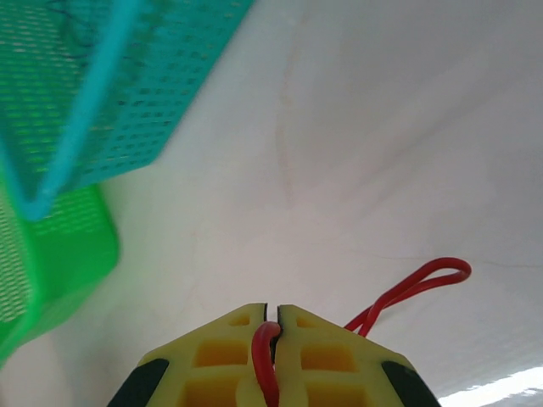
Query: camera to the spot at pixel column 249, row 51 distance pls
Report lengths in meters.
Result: Maybe 0.239 meters.
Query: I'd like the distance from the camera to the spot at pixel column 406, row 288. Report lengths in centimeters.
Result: The spot at pixel column 406, row 288 sits about 18.7 centimeters away.
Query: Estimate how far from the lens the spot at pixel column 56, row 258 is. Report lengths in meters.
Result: Estimated at 0.278 meters.
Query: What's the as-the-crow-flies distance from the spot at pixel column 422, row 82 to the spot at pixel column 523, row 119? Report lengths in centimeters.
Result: Somewhere around 5.0 centimeters.
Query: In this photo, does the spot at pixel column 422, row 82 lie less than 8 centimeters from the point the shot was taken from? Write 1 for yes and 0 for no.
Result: 0
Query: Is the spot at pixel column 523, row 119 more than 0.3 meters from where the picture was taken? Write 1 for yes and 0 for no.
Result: 0
